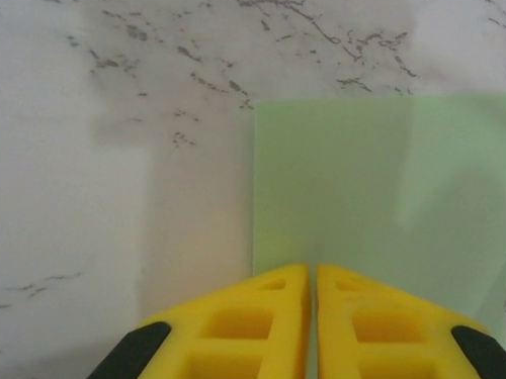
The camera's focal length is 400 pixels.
**how far sideways is the green paper at (x=391, y=188) from the tool tip
No need to be exact.**
2 cm right

**What's the distance from my viewpoint to the green paper at (x=391, y=188)? No need to be exact.**
11 cm

